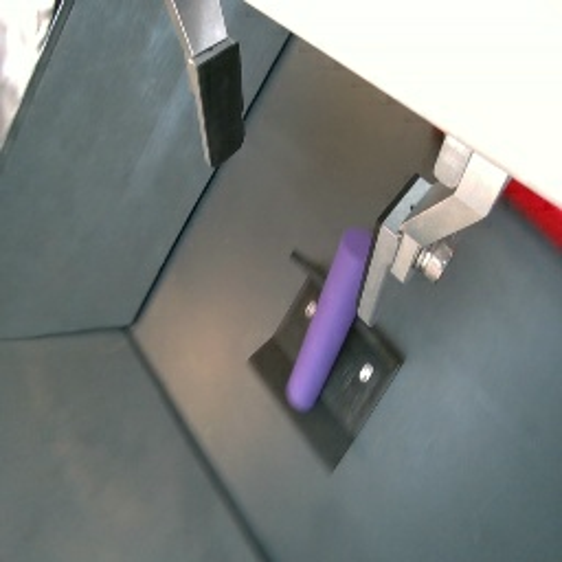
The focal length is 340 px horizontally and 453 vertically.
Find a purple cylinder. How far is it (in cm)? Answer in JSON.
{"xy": [336, 308], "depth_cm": 27.4}
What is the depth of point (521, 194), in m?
0.296
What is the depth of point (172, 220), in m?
0.450
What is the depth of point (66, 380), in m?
0.437
